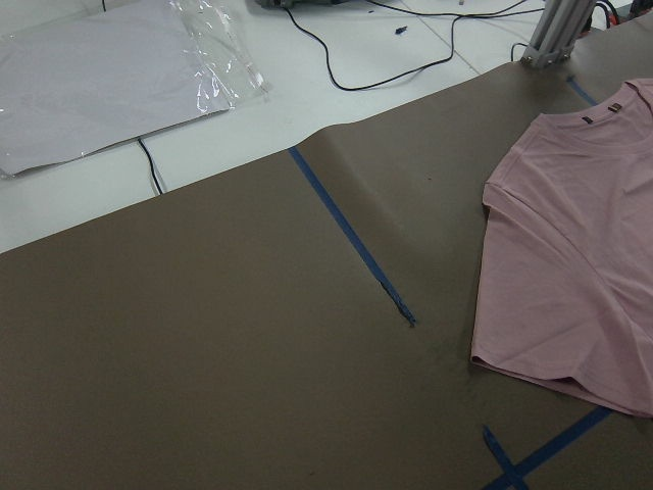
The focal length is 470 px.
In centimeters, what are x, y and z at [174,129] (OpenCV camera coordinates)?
(-22.6, -17.7, 70.7)

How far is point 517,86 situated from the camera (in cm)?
63.9

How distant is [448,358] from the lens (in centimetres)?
43.6

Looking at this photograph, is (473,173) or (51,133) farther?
(51,133)

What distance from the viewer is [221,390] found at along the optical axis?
16.20 inches

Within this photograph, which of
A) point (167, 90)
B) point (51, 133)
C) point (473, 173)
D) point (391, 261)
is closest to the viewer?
point (391, 261)

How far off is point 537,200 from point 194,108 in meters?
0.51

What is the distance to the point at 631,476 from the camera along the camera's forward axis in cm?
39.1

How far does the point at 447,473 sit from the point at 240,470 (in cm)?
16.8

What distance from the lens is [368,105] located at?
75.9 centimetres

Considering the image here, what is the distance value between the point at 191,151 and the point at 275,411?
0.42 m

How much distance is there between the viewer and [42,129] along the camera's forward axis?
68.5 cm

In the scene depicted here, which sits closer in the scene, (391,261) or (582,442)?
(582,442)

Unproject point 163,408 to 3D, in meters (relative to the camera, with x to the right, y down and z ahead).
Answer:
(-0.138, 0.136, 0.401)

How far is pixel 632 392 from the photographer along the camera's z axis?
1.393 feet

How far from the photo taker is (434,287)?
0.47m

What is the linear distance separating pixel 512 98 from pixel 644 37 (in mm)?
282

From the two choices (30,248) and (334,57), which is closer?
(30,248)

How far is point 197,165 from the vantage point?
26.48 inches

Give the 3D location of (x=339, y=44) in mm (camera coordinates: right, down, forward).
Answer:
(22, -357, 834)

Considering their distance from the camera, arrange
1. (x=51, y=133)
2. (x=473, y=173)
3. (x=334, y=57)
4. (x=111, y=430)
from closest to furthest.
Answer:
(x=111, y=430), (x=473, y=173), (x=51, y=133), (x=334, y=57)

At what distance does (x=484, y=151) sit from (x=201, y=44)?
52.1 cm

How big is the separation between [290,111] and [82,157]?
0.31 meters
